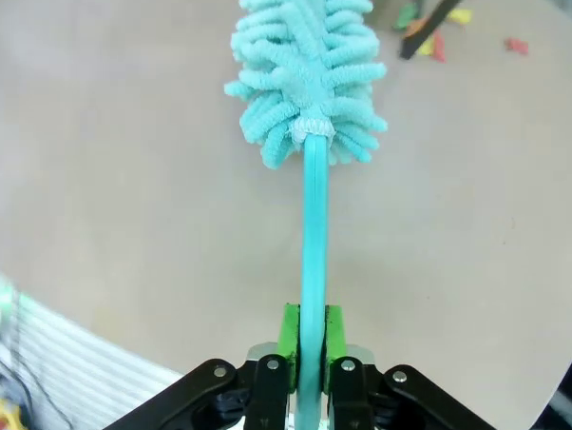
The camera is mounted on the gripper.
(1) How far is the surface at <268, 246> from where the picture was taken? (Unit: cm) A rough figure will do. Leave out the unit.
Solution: 32
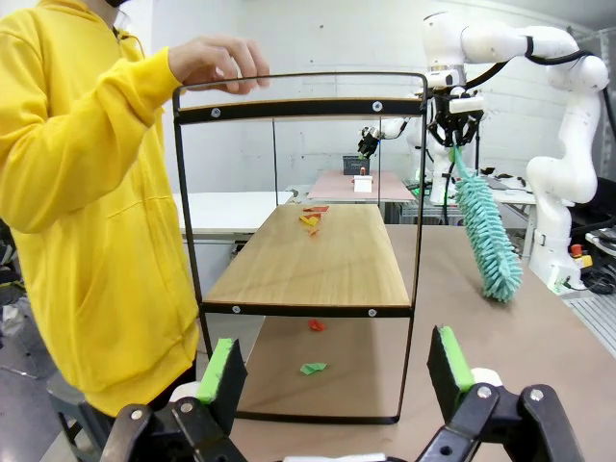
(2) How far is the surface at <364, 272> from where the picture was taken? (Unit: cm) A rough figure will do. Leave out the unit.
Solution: 37
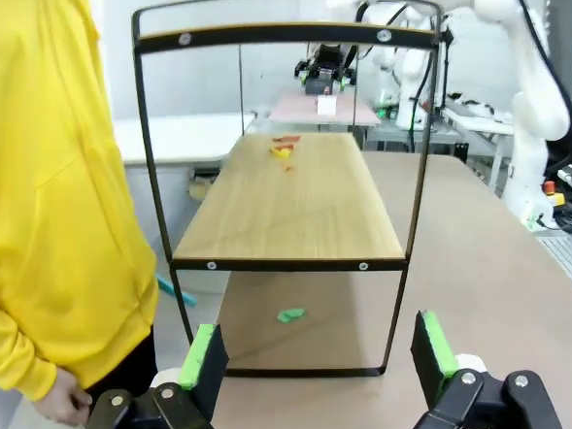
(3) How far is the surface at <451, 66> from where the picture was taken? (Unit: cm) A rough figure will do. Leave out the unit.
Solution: 299
